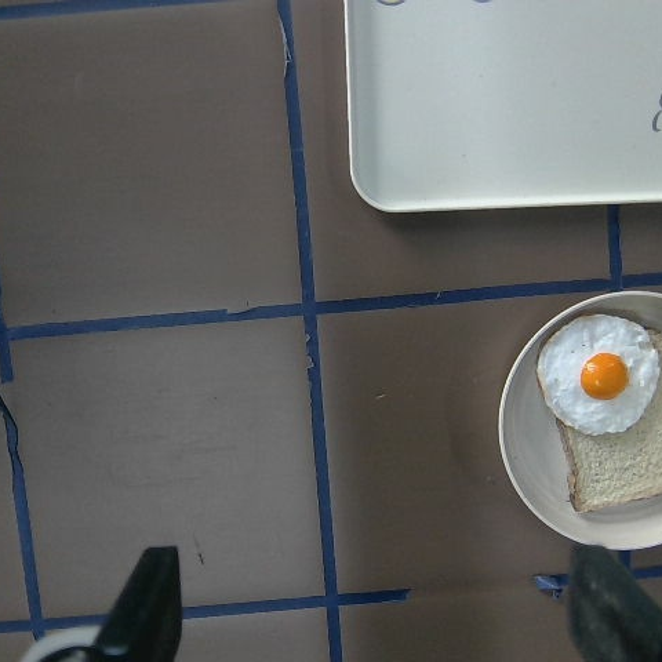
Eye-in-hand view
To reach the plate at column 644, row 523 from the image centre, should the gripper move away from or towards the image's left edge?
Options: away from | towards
away from

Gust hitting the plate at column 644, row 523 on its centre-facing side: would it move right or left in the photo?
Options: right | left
right

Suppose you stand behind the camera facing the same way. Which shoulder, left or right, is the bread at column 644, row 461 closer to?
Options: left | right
right

